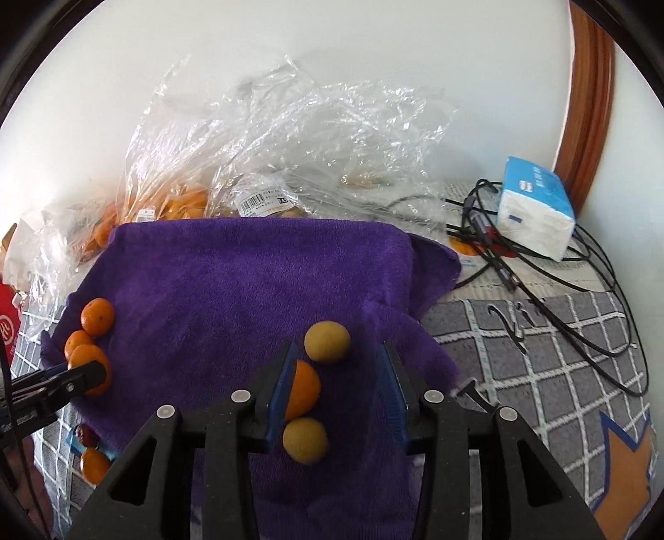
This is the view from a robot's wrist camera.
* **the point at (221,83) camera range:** 22.4 centimeters
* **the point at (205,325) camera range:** 18.1 centimeters
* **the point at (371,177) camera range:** 26.0 centimeters
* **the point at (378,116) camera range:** 19.3 centimeters
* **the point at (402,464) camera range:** 9.6 centimeters
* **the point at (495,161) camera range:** 29.9 centimeters
